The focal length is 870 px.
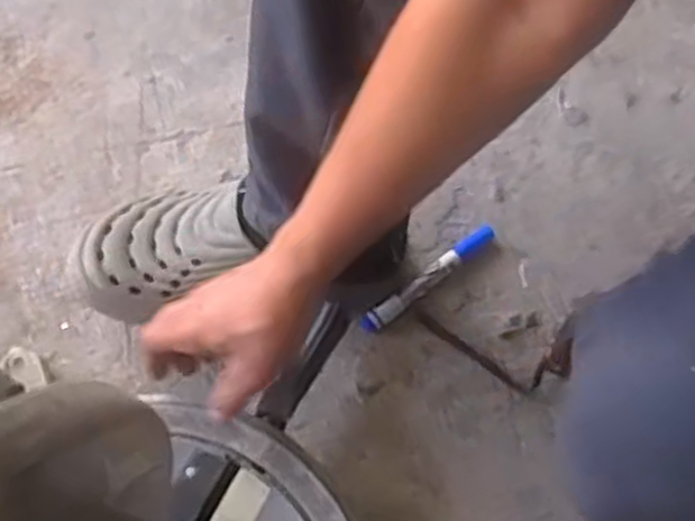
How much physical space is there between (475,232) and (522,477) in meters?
0.217

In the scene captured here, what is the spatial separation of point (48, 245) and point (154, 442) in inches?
19.44

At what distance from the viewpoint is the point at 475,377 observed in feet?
2.393

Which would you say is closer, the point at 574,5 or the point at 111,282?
the point at 574,5

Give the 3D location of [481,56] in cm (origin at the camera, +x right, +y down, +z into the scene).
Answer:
(6.4, -9.8, 41.7)

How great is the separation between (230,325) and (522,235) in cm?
32.9

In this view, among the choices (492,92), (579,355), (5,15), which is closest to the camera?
(579,355)

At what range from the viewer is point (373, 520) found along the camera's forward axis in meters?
0.688

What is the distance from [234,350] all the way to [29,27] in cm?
49.9

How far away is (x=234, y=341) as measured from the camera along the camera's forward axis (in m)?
0.563

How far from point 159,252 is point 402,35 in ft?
1.102

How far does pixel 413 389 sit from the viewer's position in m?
0.727

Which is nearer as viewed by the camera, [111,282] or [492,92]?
[492,92]

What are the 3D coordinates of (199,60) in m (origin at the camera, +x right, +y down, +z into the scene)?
(-0.148, -0.200, 0.862)

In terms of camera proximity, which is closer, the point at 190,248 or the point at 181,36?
the point at 190,248

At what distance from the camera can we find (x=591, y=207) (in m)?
0.791

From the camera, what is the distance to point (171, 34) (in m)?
0.876

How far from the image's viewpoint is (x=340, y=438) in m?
0.710

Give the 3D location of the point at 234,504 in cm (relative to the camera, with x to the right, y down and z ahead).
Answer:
(-8.1, 17.5, 61.9)

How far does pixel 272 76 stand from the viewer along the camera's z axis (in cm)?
55.1

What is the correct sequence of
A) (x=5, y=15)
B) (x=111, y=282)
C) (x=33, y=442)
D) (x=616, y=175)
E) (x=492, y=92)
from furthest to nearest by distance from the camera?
(x=5, y=15), (x=616, y=175), (x=111, y=282), (x=492, y=92), (x=33, y=442)

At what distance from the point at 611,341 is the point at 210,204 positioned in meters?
0.415

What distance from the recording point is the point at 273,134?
0.577m
